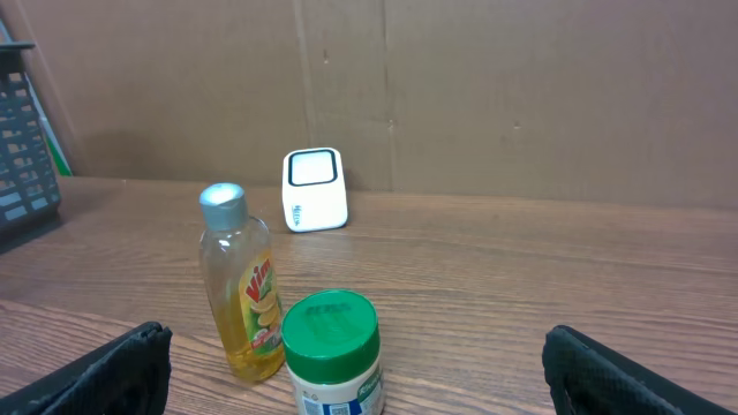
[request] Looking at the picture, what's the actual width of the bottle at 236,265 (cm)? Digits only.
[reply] 5.0
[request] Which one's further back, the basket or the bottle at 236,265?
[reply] basket
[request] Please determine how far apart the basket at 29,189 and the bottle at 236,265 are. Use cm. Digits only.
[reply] 51.7
